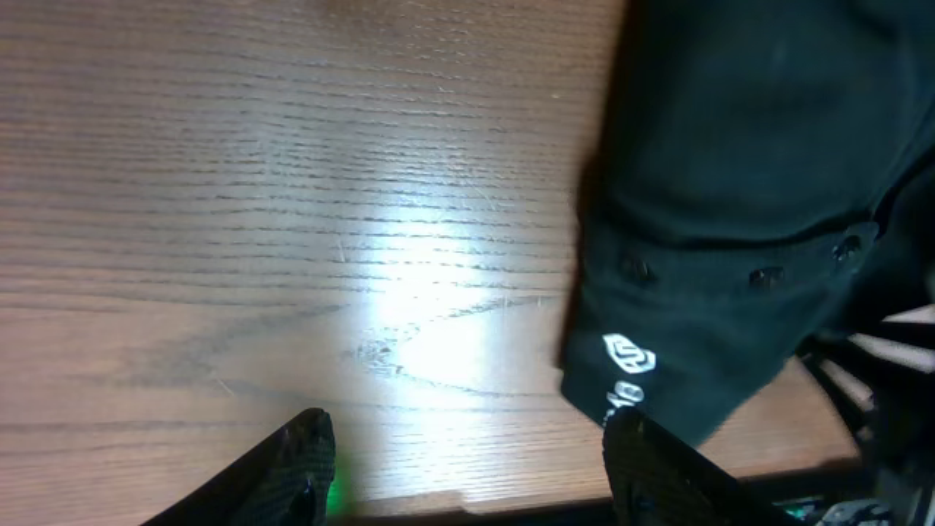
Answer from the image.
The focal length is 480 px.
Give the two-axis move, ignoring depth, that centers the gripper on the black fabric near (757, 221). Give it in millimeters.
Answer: Right: 114 mm, then up: 5 mm.
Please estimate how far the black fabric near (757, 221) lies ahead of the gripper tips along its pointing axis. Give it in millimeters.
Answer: ~104 mm.
